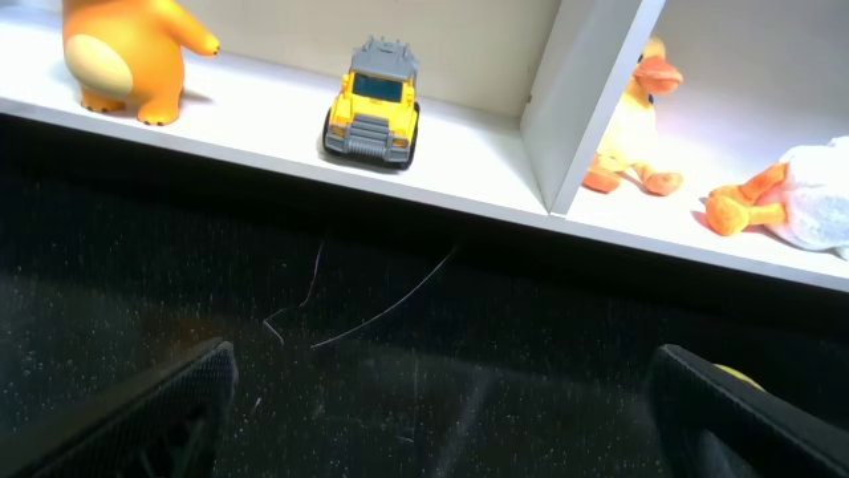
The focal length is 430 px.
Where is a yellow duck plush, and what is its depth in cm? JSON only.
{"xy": [626, 152], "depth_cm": 35.1}
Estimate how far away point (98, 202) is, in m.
0.355
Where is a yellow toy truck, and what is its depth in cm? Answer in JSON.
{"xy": [373, 114], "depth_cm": 27.4}
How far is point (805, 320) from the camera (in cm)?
41.4
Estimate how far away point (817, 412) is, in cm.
32.3
